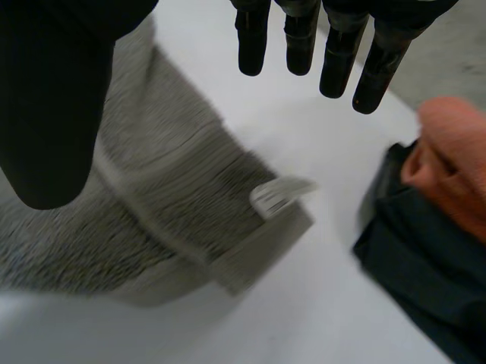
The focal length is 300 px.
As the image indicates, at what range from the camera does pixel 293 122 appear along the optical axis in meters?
0.327

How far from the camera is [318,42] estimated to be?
0.556 metres

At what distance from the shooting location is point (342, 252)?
0.239 meters

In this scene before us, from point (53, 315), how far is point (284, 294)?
127 mm

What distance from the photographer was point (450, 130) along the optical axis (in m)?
0.215

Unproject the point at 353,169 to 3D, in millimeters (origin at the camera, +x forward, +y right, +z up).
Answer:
(327, 124, 11)

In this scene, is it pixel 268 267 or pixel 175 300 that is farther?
pixel 268 267

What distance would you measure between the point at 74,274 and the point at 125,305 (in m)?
0.028

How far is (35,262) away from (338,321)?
0.181 meters

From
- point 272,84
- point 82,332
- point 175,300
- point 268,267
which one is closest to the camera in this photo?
point 82,332

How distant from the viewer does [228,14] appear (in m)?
0.426

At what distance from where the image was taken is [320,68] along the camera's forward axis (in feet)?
1.543

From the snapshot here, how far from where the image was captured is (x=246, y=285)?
0.596 feet

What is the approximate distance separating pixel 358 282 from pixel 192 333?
137 millimetres

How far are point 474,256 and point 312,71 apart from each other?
32.4cm

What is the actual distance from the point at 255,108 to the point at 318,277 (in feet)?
0.580

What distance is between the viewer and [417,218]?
0.694 feet

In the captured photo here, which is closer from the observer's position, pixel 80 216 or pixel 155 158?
pixel 80 216

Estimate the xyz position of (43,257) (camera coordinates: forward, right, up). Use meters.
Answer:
(0.140, -0.093, -0.037)

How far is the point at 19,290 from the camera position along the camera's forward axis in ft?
0.426

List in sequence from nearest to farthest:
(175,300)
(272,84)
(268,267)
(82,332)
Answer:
(82,332) → (175,300) → (268,267) → (272,84)

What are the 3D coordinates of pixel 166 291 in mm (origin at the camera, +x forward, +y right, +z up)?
(158, -39, -59)

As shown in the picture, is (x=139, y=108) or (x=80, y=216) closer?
(x=80, y=216)
